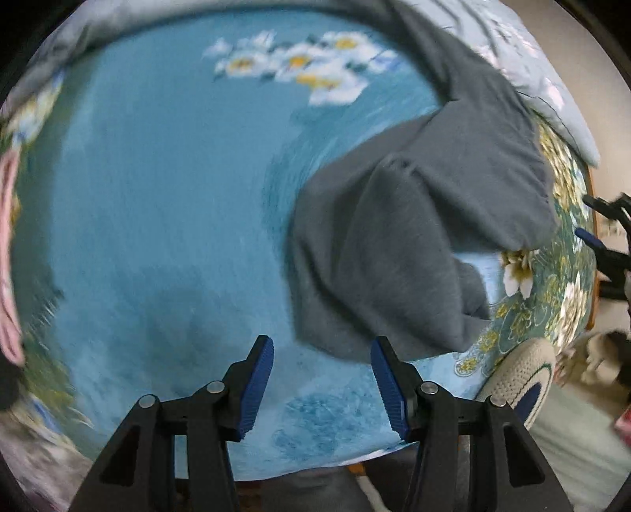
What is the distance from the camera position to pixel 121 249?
0.151 m

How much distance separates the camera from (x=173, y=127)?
0.498ft

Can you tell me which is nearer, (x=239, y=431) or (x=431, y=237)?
(x=239, y=431)

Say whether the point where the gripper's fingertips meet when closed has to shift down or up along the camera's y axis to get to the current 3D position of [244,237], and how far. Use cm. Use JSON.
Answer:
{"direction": "up", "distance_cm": 6.2}

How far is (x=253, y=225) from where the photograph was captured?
0.587 feet

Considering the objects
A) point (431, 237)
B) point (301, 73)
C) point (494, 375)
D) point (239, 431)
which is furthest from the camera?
point (494, 375)

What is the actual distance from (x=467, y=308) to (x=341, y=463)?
0.753ft

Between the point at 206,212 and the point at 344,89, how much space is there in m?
0.176

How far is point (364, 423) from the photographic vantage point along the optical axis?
22.5 cm

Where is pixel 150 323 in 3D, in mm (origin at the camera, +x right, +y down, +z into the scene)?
(-138, 42, 164)

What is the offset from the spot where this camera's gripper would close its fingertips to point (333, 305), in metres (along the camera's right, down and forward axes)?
(0.013, -0.009, 0.054)

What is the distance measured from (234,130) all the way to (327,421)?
11.19 inches

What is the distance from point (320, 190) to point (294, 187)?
0.021 meters

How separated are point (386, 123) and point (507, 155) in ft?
0.706

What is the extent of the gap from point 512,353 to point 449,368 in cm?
16.2

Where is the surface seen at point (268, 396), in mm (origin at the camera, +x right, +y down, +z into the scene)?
(-43, 111, 195)

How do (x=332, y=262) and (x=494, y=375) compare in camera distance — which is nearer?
(x=332, y=262)

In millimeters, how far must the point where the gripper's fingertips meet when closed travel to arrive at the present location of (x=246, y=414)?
67

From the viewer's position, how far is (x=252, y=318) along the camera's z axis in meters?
0.186

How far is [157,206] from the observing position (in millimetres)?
157

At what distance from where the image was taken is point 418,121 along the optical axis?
0.678 feet

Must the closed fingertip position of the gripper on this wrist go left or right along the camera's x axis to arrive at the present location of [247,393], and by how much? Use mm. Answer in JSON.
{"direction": "left", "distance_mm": 24}

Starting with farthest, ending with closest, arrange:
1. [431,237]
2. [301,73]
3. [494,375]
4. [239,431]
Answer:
1. [494,375]
2. [301,73]
3. [431,237]
4. [239,431]

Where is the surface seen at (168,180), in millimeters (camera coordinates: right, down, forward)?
(-119, -73, 157)

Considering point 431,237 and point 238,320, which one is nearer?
point 431,237

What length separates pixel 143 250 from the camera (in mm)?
157

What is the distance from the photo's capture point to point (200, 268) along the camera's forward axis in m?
0.171
